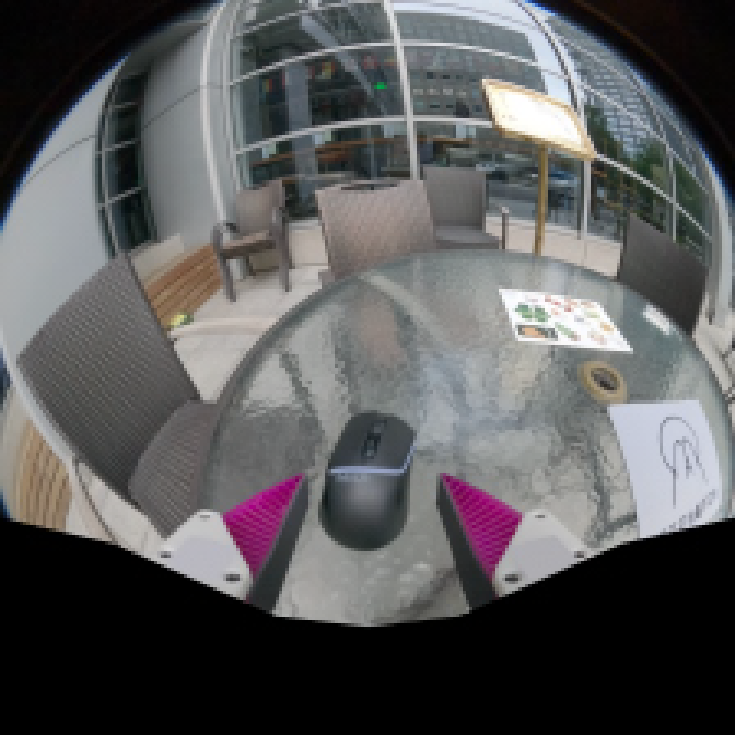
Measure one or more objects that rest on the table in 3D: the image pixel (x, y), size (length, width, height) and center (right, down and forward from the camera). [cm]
1. black computer mouse: [365, 503], [10.5, 5.8, 3.8], [0.3, 8.3, 20.2] cm

